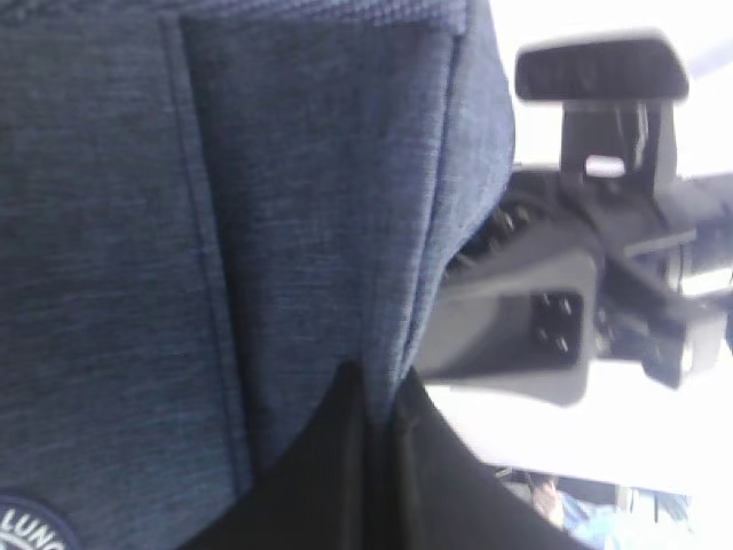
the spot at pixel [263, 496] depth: 72 mm
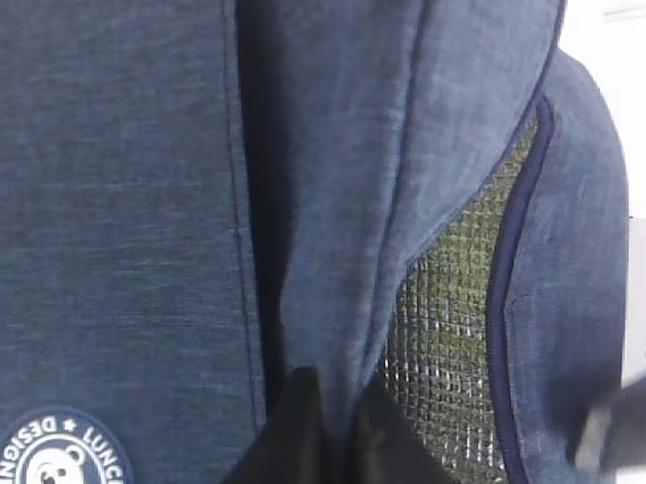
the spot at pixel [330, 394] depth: 106 mm
